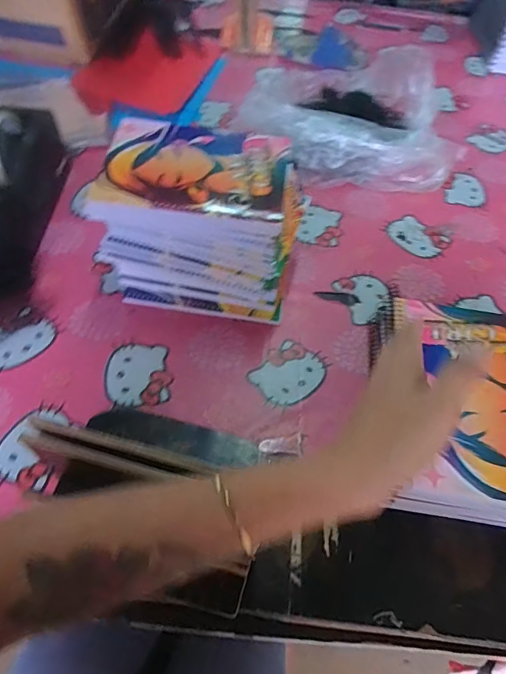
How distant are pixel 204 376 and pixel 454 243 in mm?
416

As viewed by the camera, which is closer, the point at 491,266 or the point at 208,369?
the point at 208,369

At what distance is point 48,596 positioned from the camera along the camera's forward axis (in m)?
0.241

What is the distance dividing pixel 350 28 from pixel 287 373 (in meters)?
0.923

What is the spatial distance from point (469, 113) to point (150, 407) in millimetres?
808

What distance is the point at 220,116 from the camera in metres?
0.815

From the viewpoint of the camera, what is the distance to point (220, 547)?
263 millimetres

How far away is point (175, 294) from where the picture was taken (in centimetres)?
56.9

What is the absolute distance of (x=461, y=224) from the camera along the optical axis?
0.682 metres

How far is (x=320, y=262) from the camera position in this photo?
2.044ft

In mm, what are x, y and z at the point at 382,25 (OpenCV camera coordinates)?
(298, -717, 1044)

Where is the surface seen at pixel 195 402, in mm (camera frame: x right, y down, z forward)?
(-63, 72, 500)

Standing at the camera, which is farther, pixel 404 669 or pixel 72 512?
pixel 404 669

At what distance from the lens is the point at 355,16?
3.476 ft

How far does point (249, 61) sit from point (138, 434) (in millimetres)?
801

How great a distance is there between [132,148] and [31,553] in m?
0.414

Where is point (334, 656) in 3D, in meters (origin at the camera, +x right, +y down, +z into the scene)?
(0.199, 0.781, 1.109)

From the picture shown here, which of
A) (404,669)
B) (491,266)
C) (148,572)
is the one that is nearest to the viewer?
(148,572)

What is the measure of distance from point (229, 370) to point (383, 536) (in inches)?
9.21

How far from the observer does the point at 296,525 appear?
0.266 meters

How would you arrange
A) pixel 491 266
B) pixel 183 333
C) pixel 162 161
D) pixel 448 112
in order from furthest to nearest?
pixel 448 112 > pixel 491 266 > pixel 183 333 > pixel 162 161

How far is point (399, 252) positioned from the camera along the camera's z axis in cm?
64.3

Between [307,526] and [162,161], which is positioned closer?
[307,526]
